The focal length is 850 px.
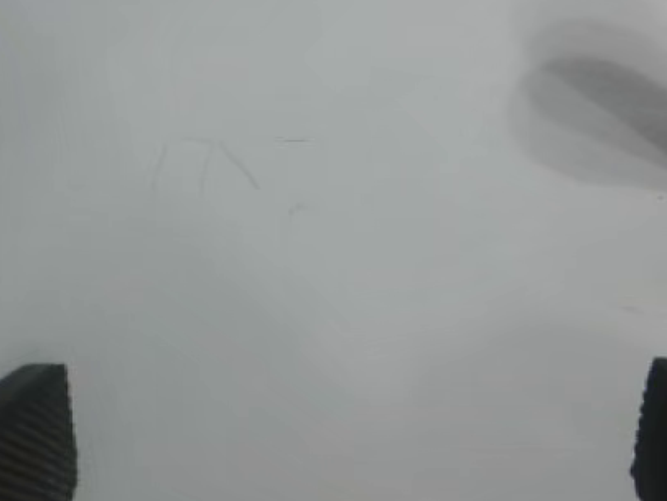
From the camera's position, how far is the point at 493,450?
37.7 centimetres

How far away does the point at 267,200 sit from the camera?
0.455 m

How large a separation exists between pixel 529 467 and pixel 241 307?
15.4 centimetres

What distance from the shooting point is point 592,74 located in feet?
1.641

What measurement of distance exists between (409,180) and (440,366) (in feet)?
0.365

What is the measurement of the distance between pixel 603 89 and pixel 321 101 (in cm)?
16.6

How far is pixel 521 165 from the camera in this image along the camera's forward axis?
46.3 centimetres

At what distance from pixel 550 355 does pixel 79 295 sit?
23.1cm

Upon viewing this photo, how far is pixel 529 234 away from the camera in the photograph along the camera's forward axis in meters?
0.438

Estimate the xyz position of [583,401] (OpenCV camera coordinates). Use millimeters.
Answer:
(114, 69, 388)

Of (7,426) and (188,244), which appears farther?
(188,244)

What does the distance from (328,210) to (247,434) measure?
12.7 cm

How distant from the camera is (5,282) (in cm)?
43.3

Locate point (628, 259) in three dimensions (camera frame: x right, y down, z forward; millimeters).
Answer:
(149, 5, 427)

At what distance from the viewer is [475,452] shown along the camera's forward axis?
1.238 feet

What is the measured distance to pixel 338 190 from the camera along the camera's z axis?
1.501 ft

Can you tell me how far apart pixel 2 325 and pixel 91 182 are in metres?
0.091

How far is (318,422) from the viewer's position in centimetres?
38.7

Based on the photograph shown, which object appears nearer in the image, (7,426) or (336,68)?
(7,426)

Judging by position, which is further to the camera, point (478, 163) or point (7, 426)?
point (478, 163)

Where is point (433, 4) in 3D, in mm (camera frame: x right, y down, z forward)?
(64, -158, 538)
